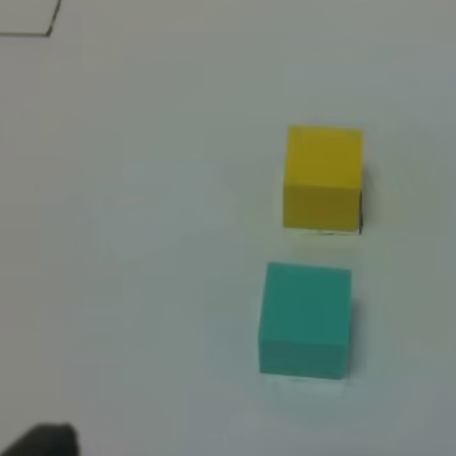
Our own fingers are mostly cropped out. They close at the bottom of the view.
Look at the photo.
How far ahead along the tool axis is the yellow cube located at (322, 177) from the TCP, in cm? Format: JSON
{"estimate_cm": 28.4}
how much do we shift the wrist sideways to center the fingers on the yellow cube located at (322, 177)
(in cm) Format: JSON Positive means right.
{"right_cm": 2.4}
